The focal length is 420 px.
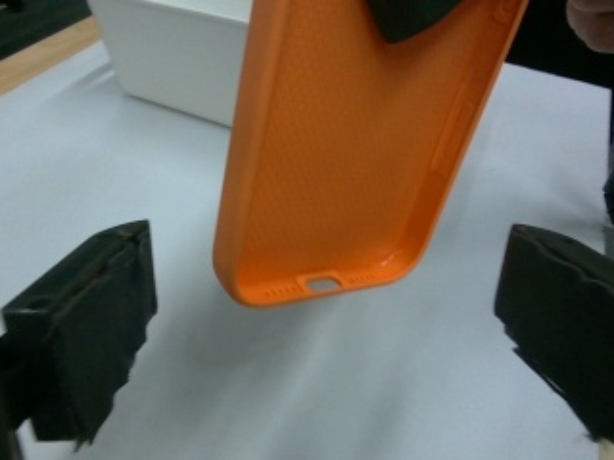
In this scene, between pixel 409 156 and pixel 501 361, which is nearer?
pixel 409 156

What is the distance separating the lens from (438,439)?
19.8 centimetres

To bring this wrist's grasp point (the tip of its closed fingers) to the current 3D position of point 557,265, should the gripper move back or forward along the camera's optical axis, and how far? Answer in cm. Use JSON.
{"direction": "back", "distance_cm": 3.4}

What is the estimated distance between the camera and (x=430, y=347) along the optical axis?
9.00 inches

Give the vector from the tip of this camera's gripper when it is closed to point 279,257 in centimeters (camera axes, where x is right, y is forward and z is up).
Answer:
(-1.2, 0.5, 0.0)

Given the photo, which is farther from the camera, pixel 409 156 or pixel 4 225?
pixel 4 225

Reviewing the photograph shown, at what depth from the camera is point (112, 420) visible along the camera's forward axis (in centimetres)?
19.3

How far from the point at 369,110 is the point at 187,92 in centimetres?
26.1

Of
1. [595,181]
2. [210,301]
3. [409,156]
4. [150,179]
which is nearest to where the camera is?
[409,156]

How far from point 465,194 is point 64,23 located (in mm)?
2166

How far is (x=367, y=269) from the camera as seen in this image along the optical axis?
0.459 feet

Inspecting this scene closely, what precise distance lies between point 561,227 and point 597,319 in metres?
0.254

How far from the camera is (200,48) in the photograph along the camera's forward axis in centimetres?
29.4

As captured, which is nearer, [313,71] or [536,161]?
[313,71]

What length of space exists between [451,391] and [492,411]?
0.066ft

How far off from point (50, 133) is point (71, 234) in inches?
4.86

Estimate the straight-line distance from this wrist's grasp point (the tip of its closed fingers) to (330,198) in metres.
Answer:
0.018

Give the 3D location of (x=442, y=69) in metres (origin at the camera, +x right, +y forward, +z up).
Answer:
(0.038, 0.118, 0.045)

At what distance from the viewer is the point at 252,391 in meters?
0.207

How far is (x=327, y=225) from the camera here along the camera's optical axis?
0.405ft

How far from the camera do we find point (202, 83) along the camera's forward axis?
0.317 meters

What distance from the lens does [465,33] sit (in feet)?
0.383

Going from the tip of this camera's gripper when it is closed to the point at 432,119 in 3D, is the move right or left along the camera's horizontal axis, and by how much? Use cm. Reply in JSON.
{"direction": "right", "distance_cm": 3.3}

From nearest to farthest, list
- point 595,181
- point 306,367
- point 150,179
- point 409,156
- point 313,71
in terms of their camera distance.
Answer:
point 313,71 < point 409,156 < point 306,367 < point 150,179 < point 595,181

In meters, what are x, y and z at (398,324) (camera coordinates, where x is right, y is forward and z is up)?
(0.051, 0.236, -0.053)

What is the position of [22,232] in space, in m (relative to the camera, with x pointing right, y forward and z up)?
(-0.188, 0.265, -0.002)

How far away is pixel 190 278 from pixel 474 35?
0.194 meters
